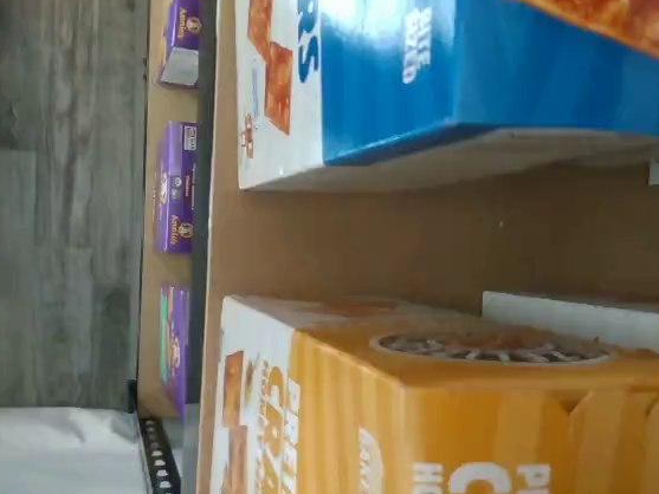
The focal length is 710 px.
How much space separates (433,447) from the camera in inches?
4.46

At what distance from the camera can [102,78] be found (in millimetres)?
998

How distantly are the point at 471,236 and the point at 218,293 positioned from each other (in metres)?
0.129

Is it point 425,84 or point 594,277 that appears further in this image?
point 594,277

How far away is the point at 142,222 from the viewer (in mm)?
1015

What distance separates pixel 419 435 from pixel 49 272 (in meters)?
0.951

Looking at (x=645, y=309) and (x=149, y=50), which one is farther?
(x=149, y=50)

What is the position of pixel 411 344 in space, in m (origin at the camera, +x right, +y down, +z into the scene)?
(0.018, 0.022, 0.159)

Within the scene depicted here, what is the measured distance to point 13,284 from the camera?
966 millimetres

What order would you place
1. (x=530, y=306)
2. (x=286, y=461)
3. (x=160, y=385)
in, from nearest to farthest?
(x=286, y=461) < (x=530, y=306) < (x=160, y=385)

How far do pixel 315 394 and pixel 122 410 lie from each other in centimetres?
90.8

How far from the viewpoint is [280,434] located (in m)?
0.194

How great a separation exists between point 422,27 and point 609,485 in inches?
3.43

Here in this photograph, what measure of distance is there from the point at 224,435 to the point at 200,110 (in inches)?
6.84

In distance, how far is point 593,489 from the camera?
0.381 ft

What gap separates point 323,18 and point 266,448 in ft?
0.403

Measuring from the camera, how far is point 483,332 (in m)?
0.181

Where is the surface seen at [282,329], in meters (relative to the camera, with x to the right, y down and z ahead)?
(-0.014, 0.024, 0.204)

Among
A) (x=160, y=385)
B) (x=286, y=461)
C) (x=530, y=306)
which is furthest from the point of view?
(x=160, y=385)

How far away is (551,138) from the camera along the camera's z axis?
0.139 m

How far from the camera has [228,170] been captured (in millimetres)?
322

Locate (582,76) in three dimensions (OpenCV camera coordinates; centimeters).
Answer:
(4.3, -2.9, 12.2)
